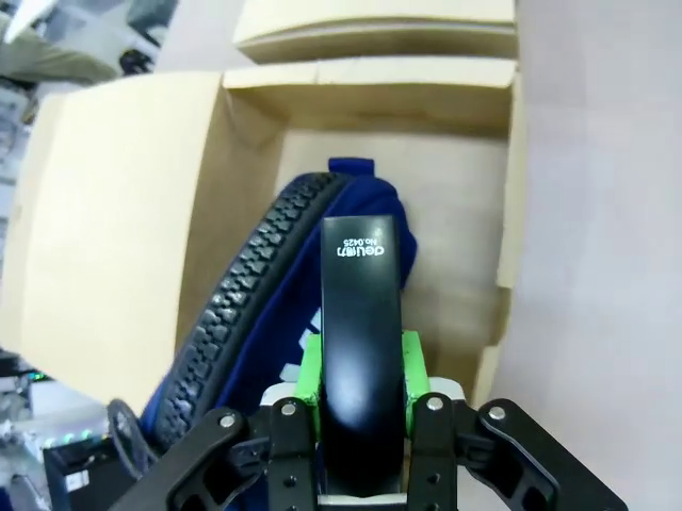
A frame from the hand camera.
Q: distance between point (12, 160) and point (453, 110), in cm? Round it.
385 centimeters

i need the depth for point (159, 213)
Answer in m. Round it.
0.23 meters

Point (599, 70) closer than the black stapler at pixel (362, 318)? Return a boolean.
false

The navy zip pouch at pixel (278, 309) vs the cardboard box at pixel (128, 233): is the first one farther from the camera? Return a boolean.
false

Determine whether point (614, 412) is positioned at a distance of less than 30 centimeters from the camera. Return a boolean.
true

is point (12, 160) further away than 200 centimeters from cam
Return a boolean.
true

